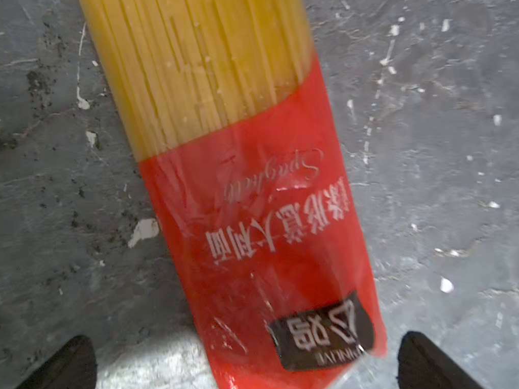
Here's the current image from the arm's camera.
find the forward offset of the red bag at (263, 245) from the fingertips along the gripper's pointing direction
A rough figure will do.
3 cm
